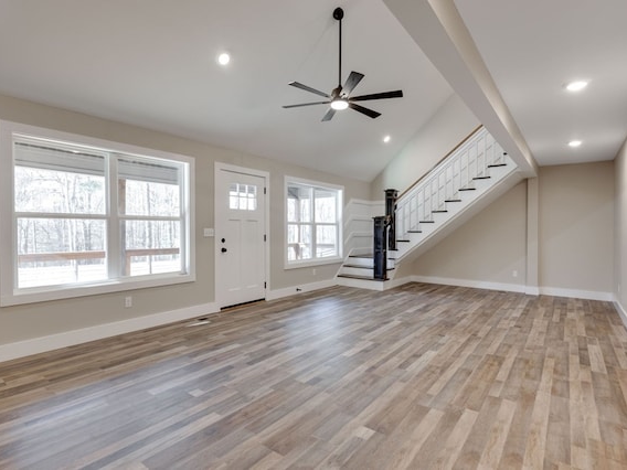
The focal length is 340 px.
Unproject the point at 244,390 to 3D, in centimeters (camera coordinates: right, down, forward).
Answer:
(-54, 121, 268)

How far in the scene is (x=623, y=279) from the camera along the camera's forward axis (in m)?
4.90

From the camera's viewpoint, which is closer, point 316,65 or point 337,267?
point 316,65

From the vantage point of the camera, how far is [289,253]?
6644 mm

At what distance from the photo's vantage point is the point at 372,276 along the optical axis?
7.08 metres

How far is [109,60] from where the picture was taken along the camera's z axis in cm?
332

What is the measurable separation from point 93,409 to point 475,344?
3.57 m

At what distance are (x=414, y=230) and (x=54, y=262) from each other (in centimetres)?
591

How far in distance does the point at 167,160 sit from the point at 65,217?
54.6 inches

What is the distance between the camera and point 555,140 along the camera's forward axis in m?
4.76

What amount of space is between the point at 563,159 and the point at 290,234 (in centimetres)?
501

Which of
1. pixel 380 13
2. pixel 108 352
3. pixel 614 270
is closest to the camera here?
pixel 108 352

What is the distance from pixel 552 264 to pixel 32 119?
8139 mm

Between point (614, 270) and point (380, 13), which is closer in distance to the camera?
point (380, 13)

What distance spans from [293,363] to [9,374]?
2460 millimetres

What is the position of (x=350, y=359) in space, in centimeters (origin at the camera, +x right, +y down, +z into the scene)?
(36, 120, 332)

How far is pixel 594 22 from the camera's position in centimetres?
211

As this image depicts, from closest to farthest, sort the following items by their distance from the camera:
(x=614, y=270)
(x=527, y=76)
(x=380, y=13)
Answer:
1. (x=527, y=76)
2. (x=380, y=13)
3. (x=614, y=270)

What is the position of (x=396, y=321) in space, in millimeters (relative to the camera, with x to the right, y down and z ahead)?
(1120, 1166, 4626)

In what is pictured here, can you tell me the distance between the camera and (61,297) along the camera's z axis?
3.64 metres

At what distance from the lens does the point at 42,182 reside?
3.63 m

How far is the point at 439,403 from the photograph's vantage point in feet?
8.19

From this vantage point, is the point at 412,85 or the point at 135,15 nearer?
the point at 135,15
